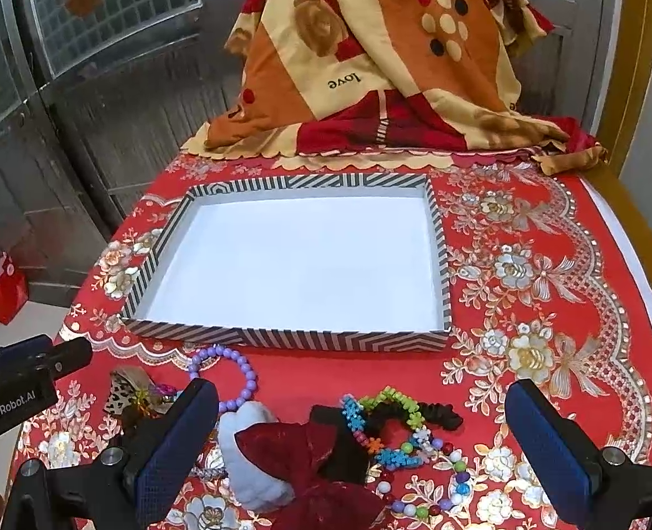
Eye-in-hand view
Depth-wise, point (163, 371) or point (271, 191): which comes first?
Point (163, 371).
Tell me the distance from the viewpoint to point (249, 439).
19.8 cm.
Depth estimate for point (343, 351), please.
30.1 cm.
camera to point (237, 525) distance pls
20.5 cm.
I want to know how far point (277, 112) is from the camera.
57.5 cm.
